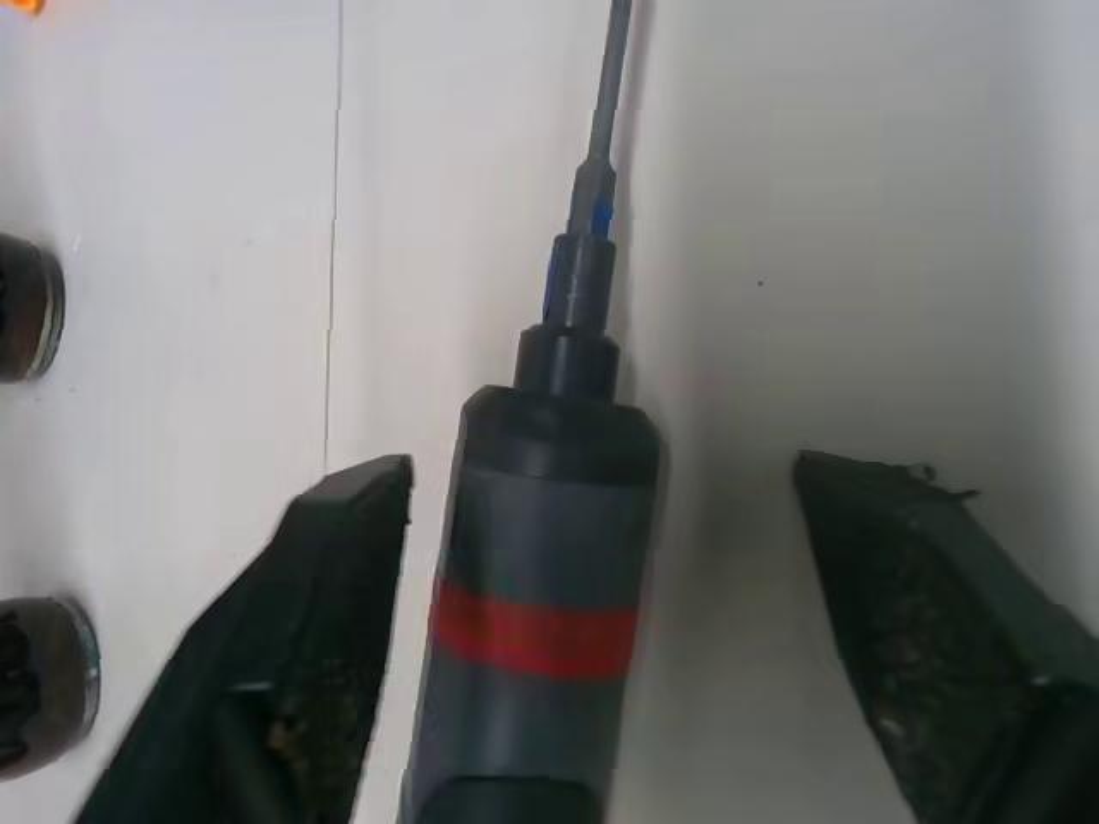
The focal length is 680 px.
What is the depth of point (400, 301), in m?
0.155
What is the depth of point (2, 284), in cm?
25.1
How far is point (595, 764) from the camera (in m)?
0.095
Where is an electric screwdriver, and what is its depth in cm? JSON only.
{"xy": [534, 603], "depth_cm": 9.0}
